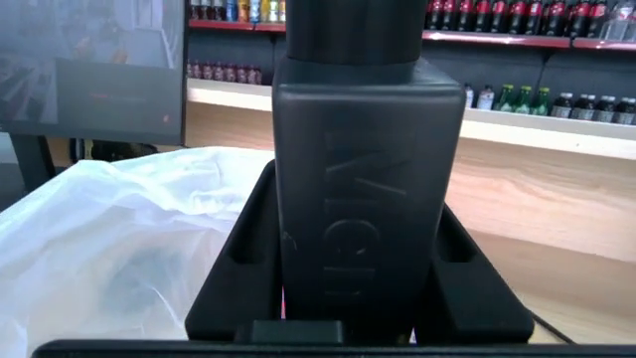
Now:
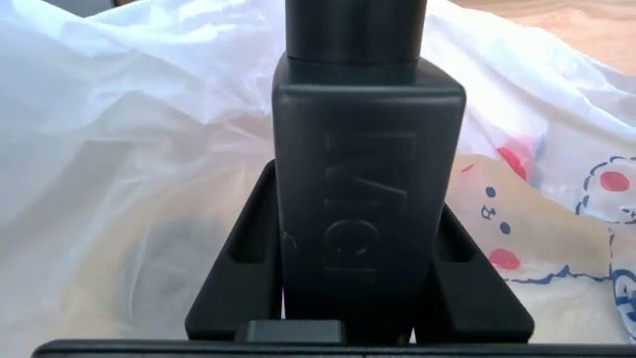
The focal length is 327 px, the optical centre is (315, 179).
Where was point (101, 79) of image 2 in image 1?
[130, 191]
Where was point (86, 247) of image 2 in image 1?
[103, 250]
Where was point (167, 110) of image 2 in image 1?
[152, 205]
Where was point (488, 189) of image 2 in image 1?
hidden
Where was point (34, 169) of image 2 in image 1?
[95, 216]
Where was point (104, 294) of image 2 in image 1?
[102, 275]
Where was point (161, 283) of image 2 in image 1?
[131, 280]
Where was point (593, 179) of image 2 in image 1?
hidden
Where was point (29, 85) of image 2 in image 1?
[104, 191]
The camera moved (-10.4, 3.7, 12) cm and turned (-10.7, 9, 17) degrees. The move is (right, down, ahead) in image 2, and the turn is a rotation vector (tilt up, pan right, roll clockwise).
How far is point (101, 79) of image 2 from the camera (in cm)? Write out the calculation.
Same point in image 1: (130, 191)
Lens distortion: small
With the camera's turn undone = (130, 191) rotated by (10.7, -9, -17) degrees = (61, 196)
Parallax in y = 196 − 79 = 117 px
Pixels from centre = 196 − 179 = 17 px
Depth = (focal length × move down − pixels from centre × move ahead) ÷ parallax = (327 × 3.7 − 17 × 12) ÷ 117 = (1209.9 − 204) ÷ 117 = 1005.9 ÷ 117 = 8.6 cm
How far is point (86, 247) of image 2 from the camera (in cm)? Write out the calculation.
Same point in image 1: (103, 250)
Lens distortion: small
With the camera's turn undone = (103, 250) rotated by (10.7, -9, -17) degrees = (58, 264)
Parallax in x = 58 − 86 = -28 px
Pixels from centre = 58 − 315 = -257 px
Depth = (focal length × move right − pixels from centre × move ahead) ÷ parallax = (327 × (-10.4) − (-257) × 12) ÷ (-28) = (-3400.8 − (-3084)) ÷ (-28) = -316.8 ÷ (-28) = 11.3 cm
